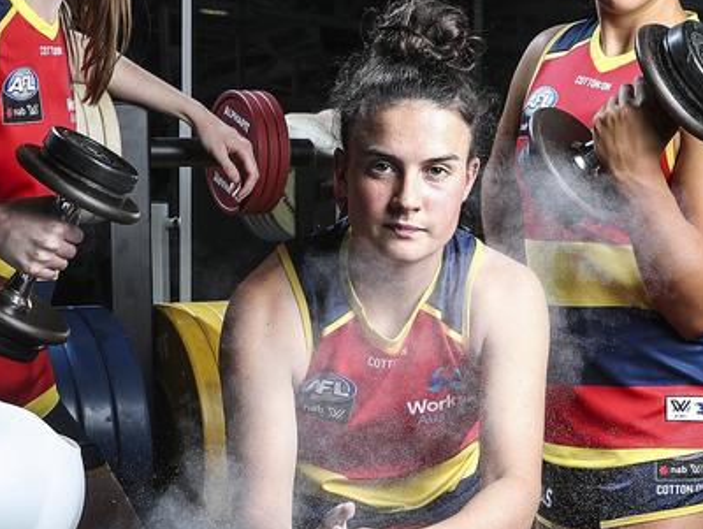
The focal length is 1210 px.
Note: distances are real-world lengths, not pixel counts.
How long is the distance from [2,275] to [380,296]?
261 mm

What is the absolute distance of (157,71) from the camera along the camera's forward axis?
3.11m

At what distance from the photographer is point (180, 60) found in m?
3.12

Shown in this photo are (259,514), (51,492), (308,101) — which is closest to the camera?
(51,492)

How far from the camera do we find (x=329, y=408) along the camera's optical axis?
0.83m

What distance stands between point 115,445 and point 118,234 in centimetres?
19

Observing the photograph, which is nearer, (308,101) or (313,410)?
(313,410)

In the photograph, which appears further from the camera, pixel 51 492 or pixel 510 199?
pixel 510 199

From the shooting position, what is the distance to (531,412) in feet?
2.75

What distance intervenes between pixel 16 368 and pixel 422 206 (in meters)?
0.33

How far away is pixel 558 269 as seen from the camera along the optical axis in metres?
0.86

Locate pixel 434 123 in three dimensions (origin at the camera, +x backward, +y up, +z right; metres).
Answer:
(-0.79, 0.09, 0.05)

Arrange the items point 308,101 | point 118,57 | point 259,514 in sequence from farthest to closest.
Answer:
1. point 308,101
2. point 118,57
3. point 259,514

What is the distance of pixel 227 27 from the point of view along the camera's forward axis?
9.34ft

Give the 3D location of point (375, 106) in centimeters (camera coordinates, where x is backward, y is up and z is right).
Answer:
(-79, 10, 2)

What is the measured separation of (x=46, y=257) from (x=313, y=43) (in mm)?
889

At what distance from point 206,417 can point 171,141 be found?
0.25 meters

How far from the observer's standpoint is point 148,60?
3075mm

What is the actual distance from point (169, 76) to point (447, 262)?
6.99ft

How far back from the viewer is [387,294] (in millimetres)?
834

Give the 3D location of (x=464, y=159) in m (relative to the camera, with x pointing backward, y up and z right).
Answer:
(-0.80, 0.07, 0.07)

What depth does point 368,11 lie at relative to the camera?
33.4 inches

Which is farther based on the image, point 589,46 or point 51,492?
point 589,46
